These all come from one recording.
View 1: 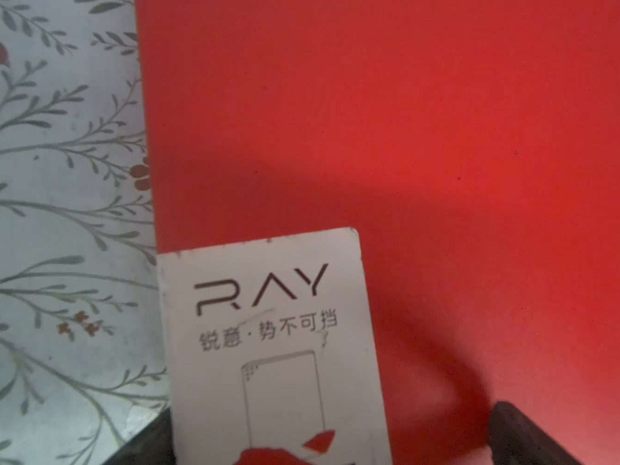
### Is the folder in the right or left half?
right

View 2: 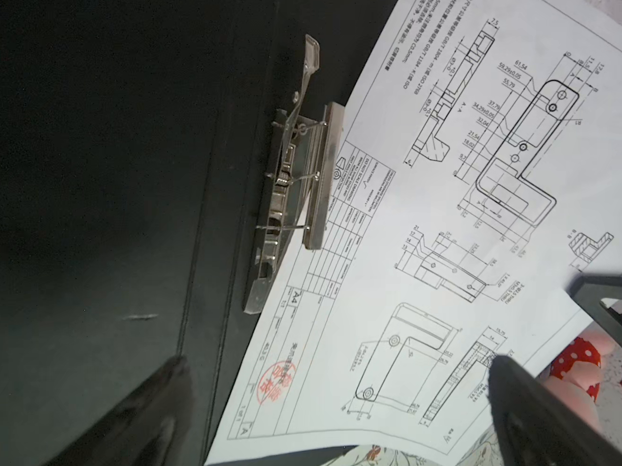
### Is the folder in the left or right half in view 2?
left

